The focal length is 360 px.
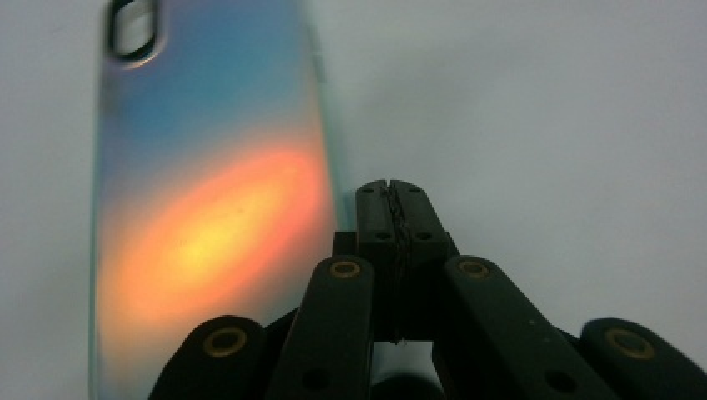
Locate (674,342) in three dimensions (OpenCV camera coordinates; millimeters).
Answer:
(87, 38, 97)

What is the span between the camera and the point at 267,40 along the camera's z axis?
0.132 meters

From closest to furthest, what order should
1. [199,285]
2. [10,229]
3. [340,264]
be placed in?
1. [340,264]
2. [199,285]
3. [10,229]

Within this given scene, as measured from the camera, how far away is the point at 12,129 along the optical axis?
4.98 inches

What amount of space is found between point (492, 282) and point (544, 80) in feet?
0.290

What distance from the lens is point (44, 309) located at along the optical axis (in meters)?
0.108

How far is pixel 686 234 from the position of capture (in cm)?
10.5

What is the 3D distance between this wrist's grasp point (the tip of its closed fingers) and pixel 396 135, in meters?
0.029

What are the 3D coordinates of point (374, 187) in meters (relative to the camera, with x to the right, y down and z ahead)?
(0.005, -0.003, 0.097)

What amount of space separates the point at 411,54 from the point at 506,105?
37 mm

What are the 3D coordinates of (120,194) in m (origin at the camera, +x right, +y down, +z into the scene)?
(-0.076, -0.002, 0.117)

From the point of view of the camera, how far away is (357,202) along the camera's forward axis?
8.9 cm

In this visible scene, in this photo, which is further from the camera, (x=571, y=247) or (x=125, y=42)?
(x=125, y=42)

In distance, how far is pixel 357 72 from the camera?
0.126m

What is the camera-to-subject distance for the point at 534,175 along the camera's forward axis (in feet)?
0.370

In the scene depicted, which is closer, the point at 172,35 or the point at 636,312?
the point at 636,312

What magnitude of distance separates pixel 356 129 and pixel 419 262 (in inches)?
2.36

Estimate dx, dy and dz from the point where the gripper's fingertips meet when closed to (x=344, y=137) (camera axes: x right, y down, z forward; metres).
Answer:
(-0.013, -0.028, 0.006)

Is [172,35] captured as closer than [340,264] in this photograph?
No

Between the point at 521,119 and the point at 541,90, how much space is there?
0.013m

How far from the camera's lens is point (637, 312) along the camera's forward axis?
100 millimetres

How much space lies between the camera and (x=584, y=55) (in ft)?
0.407

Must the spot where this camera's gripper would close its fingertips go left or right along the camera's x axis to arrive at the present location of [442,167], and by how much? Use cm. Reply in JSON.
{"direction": "right", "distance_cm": 1.9}

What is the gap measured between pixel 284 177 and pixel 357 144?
2.6 centimetres

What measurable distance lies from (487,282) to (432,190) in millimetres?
50

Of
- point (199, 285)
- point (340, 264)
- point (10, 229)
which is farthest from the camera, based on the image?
point (10, 229)

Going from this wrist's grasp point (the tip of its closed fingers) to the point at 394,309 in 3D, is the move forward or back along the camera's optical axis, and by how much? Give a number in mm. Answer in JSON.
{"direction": "back", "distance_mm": 37}
